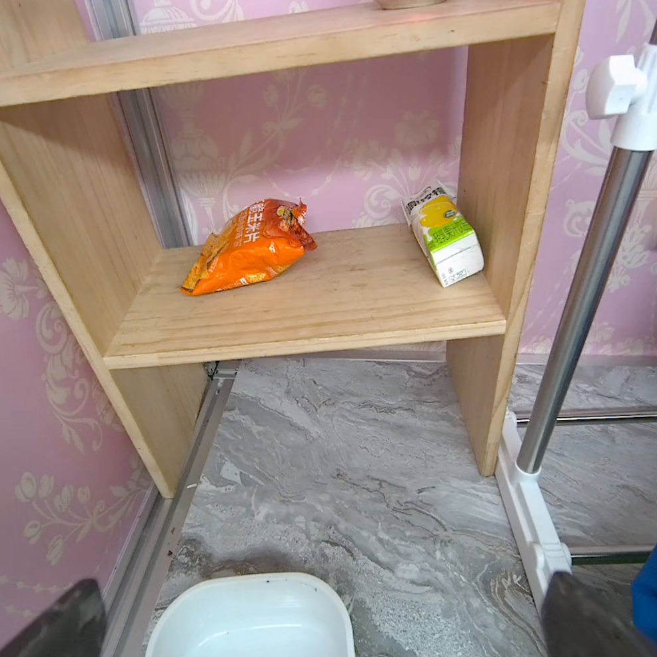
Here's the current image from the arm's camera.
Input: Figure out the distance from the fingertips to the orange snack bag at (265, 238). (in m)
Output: 0.382 m
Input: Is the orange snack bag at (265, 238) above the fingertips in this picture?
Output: yes
